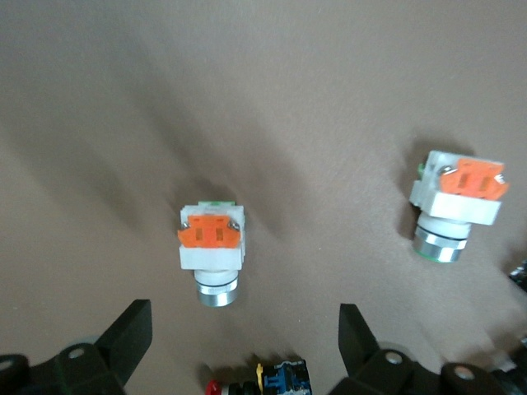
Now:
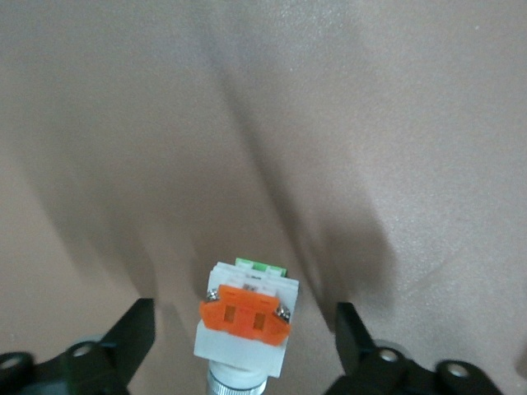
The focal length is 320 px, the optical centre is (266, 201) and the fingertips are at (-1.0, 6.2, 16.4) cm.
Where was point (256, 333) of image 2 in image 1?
[220, 243]
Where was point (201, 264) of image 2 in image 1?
[175, 212]
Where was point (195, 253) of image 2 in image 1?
[168, 205]
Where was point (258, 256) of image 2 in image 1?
[213, 197]
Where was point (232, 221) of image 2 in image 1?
[189, 176]
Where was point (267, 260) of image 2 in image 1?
[220, 198]
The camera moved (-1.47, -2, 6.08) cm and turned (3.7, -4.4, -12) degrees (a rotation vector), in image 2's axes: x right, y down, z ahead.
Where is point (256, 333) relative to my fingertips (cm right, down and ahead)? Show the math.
Same point in image 1: (220, 243)
Lens distortion: small
Corrected for the turn = (220, 243) rotated by (-3.7, 4.4, 12) degrees = (235, 256)
Disparity in y = 256 − 333 = -77 px
Pixels from centre = 256 − 201 = 55 px
Depth = (focal length × move down − pixels from centre × move ahead) / disparity = (320 × (-2) − 55 × 6.08) / (-77) = (-640 − 334.4) / (-77) = -974.4 / (-77) = 12.7 cm
Right of the camera = (x − centre x) × depth / focal length = (256 − 266) × 12.7 / 320 = -0.4 cm
Down from the camera = (y − centre y) × depth / focal length = (333 − 201) × 12.7 / 320 = 5.2 cm
From the fingertips = (right, down, depth) − fingertips = (-0.4, 5.2, 12.7) − (-1.0, 6.2, 16.4) = (0.6, -1.0, -3.7) cm
Between the fingers? maybe
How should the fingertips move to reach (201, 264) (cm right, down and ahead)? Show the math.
Same point in image 1: (175, 212)
Lens distortion: small
Corrected for the turn = (175, 212) rotated by (-3.7, 4.4, 12) degrees = (198, 216)
Disparity in y = 216 − 264 = -48 px
Pixels from centre = 216 − 201 = 15 px
Depth = (focal length × move down − pixels from centre × move ahead) / disparity = (320 × (-2) − 15 × 6.08) / (-48) = (-640 − 91.2) / (-48) = -731.2 / (-48) = 15.2 cm
Right of the camera = (x − centre x) × depth / focal length = (201 − 266) × 15.2 / 320 = -3.1 cm
Down from the camera = (y − centre y) × depth / focal length = (264 − 201) × 15.2 / 320 = 3.0 cm
From the fingertips = (right, down, depth) − fingertips = (-3.1, 3.0, 15.2) − (-1.0, 6.2, 16.4) = (-2.1, -3.2, -1.2) cm
Between the fingers? no
